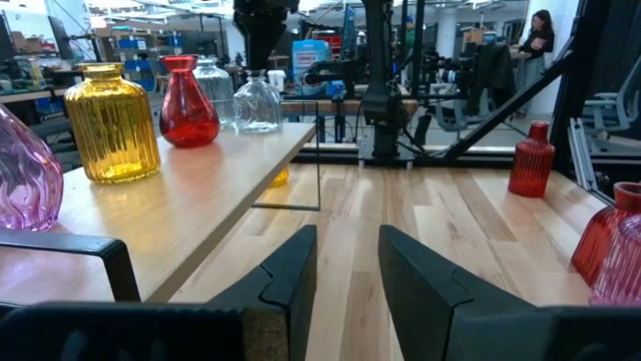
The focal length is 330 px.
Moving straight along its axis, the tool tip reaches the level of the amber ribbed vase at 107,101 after 6.2 inches.
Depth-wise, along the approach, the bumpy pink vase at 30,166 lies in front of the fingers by 3.2 inches.
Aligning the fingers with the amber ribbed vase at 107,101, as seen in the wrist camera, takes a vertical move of 1.2 inches up.
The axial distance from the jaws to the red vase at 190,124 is 10.6 inches.
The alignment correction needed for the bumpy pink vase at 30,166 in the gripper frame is 7.1 inches left and 0.0 inches up.
